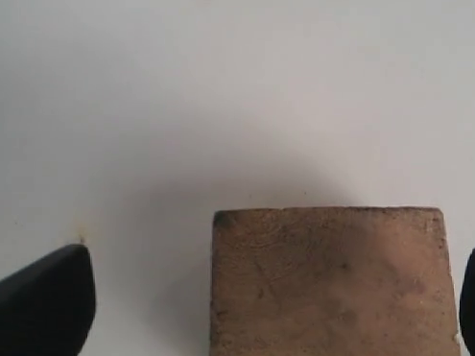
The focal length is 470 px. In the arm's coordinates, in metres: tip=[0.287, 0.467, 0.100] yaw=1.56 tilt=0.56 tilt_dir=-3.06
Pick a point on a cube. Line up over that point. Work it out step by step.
Cube: at (335, 318)
Where the gripper would land: (280, 298)
Error right in the image ≈ 0.017 m
Error up in the image ≈ -0.005 m
Image right, in the arm's axes = (cos(yaw), sin(yaw)) = (cos(1.56), sin(1.56)) = (0.011, 1.000)
Image up, in the arm's axes = (-sin(yaw), cos(yaw)) = (-1.000, 0.011)
Move = error right × image right + error up × image up = 0.017 × (0.011, 1.000) + (-0.005) × (-1.000, 0.011) = (0.005, 0.017) m
Target = tip + move = (0.287, 0.467) + (0.005, 0.017) = (0.292, 0.484) m
Distance to move = √(0.005² + 0.017²) = 0.018 m
Already lined up (within 0.02 m)? 0.018 < 0.02, so yes
